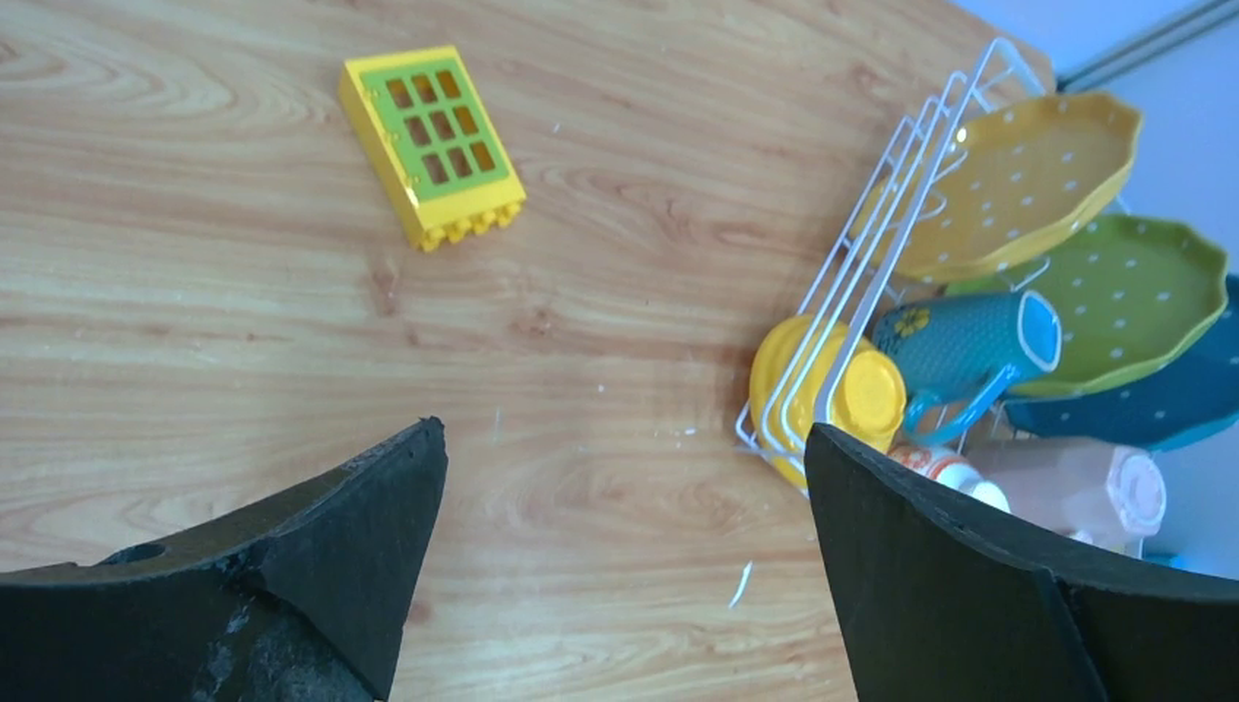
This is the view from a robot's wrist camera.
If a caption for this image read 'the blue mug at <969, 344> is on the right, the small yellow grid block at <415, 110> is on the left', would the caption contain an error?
no
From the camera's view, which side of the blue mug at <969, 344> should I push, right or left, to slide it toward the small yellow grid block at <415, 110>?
right
